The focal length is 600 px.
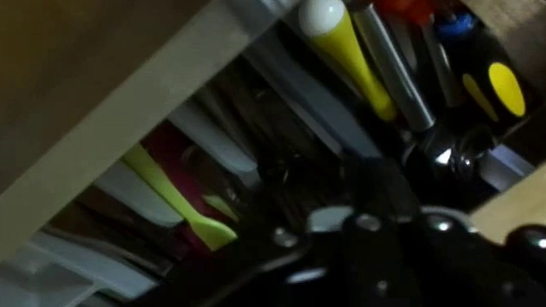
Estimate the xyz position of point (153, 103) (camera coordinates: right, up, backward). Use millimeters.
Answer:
(-37, 15, -184)

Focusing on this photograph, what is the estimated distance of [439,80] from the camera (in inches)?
14.83

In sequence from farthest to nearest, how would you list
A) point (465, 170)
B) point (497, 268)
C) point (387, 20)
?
point (465, 170) → point (387, 20) → point (497, 268)

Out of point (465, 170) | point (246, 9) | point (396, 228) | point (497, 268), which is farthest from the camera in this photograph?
point (465, 170)

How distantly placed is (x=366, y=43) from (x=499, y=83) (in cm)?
8.7

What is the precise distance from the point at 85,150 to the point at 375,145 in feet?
0.810

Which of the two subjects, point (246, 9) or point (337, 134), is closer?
point (246, 9)

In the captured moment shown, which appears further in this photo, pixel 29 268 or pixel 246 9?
pixel 29 268

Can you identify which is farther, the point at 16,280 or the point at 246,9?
the point at 16,280

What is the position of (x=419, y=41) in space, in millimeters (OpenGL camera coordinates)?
(86, 66, -357)

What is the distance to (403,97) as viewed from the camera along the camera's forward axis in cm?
37.6

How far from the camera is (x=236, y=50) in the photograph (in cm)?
17.9

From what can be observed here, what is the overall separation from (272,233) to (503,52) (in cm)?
28.7

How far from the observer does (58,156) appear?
18.9 centimetres

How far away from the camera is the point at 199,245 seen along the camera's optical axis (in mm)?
332

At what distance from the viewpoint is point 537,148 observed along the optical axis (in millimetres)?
422

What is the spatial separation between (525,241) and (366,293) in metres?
0.043

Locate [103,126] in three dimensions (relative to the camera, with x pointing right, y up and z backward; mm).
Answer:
(-53, 9, -185)

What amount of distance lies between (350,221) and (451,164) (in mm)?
305

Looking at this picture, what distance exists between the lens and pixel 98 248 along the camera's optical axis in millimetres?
295

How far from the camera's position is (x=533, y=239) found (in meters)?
0.122

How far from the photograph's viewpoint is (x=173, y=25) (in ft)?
0.581

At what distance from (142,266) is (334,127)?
149mm
